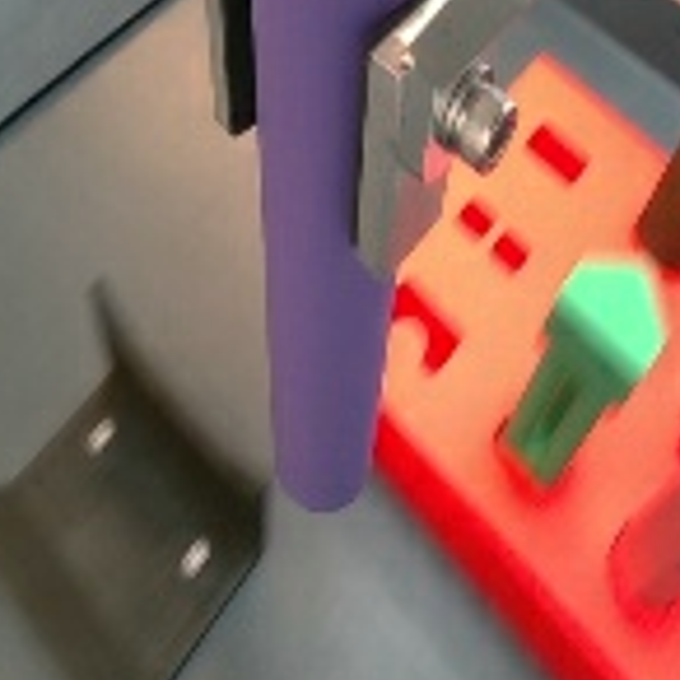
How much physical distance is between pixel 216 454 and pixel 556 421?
163 millimetres

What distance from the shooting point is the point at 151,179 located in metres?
0.483

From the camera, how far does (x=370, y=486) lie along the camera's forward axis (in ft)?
1.364

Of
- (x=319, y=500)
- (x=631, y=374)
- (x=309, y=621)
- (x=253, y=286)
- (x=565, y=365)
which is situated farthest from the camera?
(x=253, y=286)

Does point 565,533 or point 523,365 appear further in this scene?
point 523,365

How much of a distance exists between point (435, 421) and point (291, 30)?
275mm

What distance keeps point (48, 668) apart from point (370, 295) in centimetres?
28.0

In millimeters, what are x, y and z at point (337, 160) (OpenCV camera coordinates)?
(-1, -26, 137)

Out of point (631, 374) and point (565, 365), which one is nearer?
point (631, 374)

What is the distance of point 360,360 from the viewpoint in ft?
0.603

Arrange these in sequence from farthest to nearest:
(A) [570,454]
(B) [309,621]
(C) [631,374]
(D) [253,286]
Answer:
(D) [253,286] > (B) [309,621] > (A) [570,454] > (C) [631,374]

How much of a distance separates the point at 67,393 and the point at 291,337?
0.932 feet

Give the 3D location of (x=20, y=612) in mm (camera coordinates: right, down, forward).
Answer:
(-150, 96, 334)

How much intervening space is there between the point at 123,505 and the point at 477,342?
203 mm

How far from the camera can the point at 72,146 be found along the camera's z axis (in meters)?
0.486

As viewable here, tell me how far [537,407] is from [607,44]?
32.7 centimetres

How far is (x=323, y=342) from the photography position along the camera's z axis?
0.174 meters

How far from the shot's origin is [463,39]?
0.107 metres

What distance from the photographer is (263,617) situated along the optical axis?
383 millimetres

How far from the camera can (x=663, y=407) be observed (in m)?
0.399

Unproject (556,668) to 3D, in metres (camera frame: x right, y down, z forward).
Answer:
(0.109, 0.124, 0.380)

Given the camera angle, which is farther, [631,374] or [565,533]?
[565,533]

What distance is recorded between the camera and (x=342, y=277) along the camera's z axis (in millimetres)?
159
